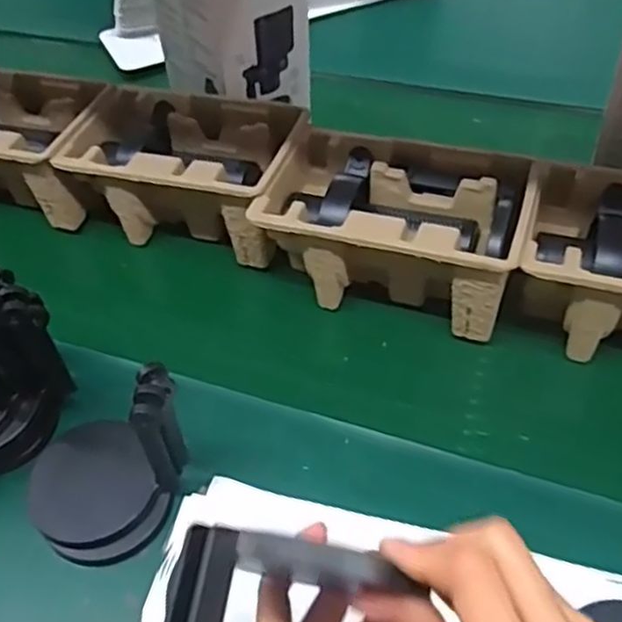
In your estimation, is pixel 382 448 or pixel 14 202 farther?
pixel 14 202

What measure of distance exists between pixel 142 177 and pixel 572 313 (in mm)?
395

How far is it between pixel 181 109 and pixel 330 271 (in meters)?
0.25

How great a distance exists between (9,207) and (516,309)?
0.57m

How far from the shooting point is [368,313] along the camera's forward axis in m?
0.66

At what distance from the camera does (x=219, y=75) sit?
2.463 feet

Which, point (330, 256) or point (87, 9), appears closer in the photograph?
point (330, 256)

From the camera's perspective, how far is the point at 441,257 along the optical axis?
0.55 metres

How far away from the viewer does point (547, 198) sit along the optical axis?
0.62 m

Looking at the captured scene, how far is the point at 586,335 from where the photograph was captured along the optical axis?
0.59 metres

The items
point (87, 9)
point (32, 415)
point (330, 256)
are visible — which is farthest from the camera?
point (87, 9)

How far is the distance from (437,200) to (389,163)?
0.06 m

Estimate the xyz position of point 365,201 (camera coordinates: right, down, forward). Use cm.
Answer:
(5.1, -10.2, 65.2)

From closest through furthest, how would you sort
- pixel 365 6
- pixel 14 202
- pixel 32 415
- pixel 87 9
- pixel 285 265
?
pixel 32 415
pixel 285 265
pixel 14 202
pixel 365 6
pixel 87 9

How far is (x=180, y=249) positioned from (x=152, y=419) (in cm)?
31.2

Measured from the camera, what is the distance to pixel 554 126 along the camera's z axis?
830 mm

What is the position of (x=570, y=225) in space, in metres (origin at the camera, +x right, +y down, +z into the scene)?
(0.229, -0.076, 0.628)

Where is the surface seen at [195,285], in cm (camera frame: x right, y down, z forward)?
(-12.3, -2.7, 73.8)

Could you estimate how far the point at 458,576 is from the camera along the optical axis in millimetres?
246

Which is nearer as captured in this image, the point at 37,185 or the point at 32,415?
the point at 32,415

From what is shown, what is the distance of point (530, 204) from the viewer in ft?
1.93

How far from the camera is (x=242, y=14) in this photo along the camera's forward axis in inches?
28.09

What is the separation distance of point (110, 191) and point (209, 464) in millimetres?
287
